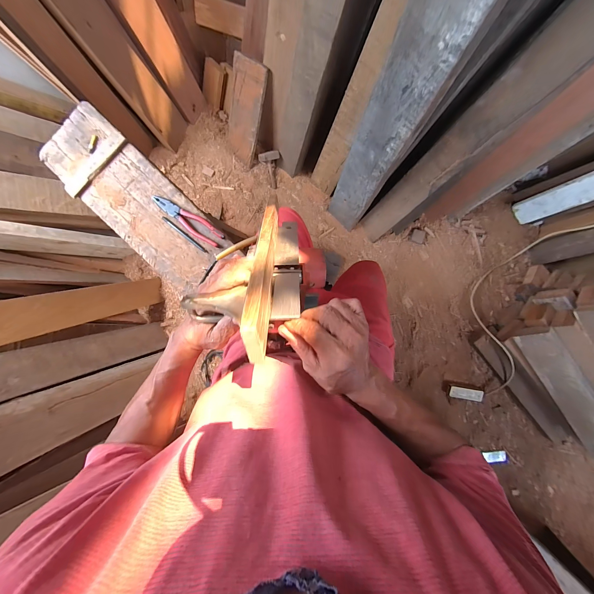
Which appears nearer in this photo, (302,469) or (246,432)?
(302,469)

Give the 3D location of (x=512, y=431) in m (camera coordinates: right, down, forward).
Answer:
(1.105, 0.690, 1.336)

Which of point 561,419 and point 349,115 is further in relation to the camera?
point 561,419

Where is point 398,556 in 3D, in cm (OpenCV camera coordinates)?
(7.2, 18.3, 18.4)

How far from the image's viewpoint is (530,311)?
3.497ft

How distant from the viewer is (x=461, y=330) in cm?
125.1

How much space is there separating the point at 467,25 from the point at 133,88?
0.994 m

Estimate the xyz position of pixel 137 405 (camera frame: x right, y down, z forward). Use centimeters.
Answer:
(-22.8, 15.5, 37.3)

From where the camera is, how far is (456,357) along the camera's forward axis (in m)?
1.285

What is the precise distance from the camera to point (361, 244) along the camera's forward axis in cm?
123.2

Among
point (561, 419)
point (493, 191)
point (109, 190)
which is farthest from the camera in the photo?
point (561, 419)

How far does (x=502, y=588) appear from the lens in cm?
17.9

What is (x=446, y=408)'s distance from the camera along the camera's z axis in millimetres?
1317

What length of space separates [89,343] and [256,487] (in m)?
0.798

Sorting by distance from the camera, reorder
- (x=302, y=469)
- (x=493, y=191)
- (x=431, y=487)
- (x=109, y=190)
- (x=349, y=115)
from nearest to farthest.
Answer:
(x=302, y=469), (x=431, y=487), (x=109, y=190), (x=349, y=115), (x=493, y=191)

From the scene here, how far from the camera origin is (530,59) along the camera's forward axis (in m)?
0.587

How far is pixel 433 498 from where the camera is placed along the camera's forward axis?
245 mm

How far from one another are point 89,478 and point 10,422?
0.497 m

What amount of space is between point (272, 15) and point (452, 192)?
89.2 centimetres

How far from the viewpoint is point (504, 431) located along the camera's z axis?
4.405ft

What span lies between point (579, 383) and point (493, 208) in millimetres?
815

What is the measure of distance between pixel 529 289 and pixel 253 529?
1.484 m

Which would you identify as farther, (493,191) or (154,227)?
(493,191)
